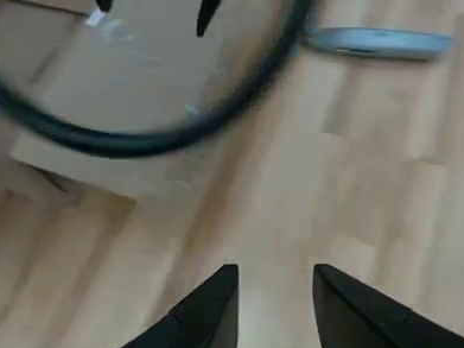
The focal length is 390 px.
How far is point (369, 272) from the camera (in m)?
0.349
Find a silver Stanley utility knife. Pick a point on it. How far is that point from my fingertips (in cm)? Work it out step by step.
Where the fingertips would meet: pixel (280, 284), depth ≈ 11.0 cm
Silver Stanley utility knife: pixel (358, 42), depth ≈ 43.3 cm
Forward = object depth − fingertip depth = 43.3 − 11.0 = 32.3 cm
Right of the fingertips ≈ 11.9 cm
Down from the fingertips ≈ -21.7 cm
Straight-line distance = √(forward² + right² + down²) = √(32.3² + 11.9² + (-21.7)²) = 40.7 cm
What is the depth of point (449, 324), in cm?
32.6
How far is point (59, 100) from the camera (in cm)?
32.7
